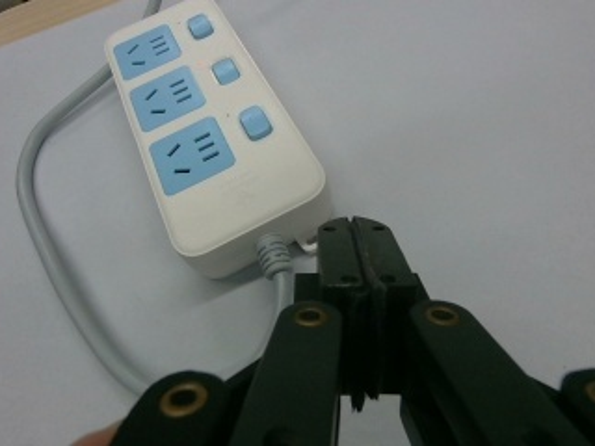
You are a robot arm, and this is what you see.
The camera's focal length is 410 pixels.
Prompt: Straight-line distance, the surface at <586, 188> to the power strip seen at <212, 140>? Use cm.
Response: About 17.2 cm, straight-line.

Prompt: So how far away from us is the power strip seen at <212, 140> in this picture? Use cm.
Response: Depth: 18.8 cm.

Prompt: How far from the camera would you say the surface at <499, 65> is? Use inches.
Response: I'd estimate 8.5 in.

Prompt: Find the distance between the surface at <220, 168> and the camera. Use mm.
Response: Close to 180 mm.

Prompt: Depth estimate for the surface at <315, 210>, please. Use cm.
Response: Somewhere near 17.2 cm.

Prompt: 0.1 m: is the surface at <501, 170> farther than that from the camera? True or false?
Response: True

